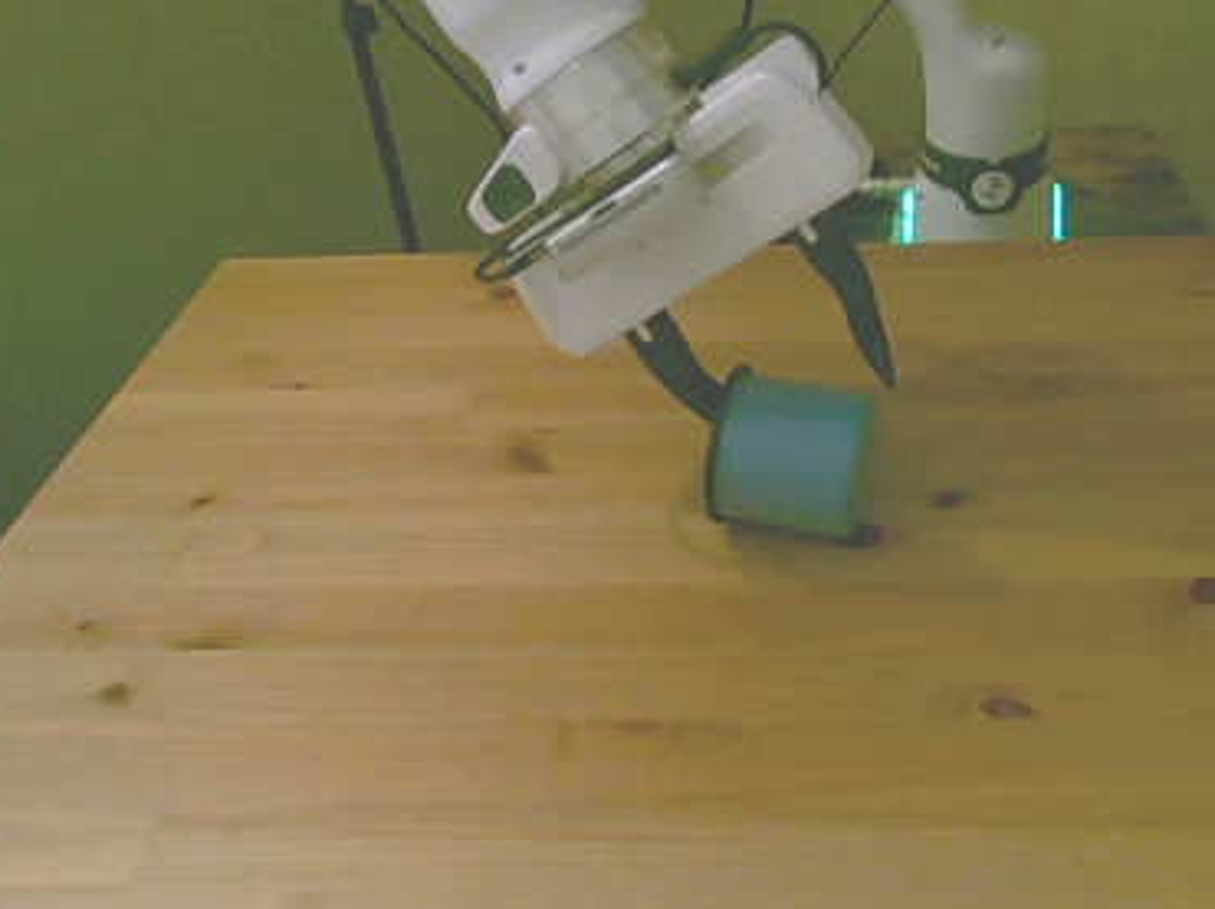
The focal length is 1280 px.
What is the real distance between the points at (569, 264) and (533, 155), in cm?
6.9
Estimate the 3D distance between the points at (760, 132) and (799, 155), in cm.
2.2
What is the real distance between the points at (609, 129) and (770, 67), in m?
0.082
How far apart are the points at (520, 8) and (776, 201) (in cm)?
15.1
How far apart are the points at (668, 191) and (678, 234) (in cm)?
2.2
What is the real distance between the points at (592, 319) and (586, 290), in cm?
1.7
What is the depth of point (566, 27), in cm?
60.4
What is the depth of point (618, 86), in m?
0.611
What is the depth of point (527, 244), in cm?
66.6
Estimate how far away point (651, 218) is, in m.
0.653
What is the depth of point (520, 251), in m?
0.668
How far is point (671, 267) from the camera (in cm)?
66.1
